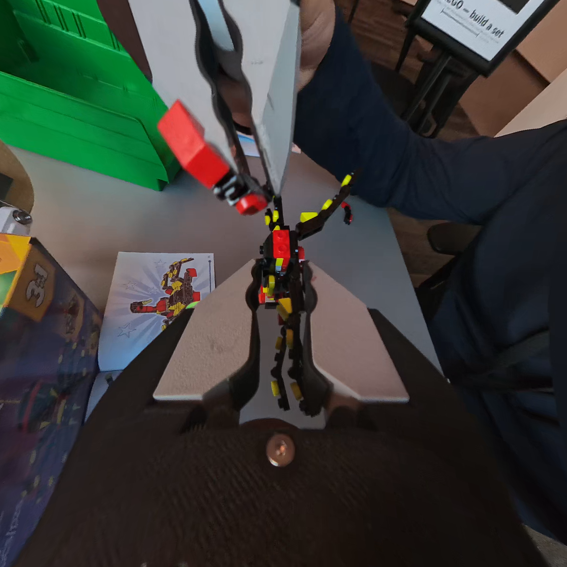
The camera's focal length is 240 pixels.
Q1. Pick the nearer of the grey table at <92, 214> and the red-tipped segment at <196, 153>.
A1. The red-tipped segment is in front.

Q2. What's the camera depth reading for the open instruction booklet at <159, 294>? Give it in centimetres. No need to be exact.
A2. The camera is 25 cm from the open instruction booklet at <159, 294>.

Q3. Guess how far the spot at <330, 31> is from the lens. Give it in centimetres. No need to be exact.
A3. I'd estimate 16 cm.

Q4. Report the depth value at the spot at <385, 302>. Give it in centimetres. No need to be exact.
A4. I'd estimate 33 cm.

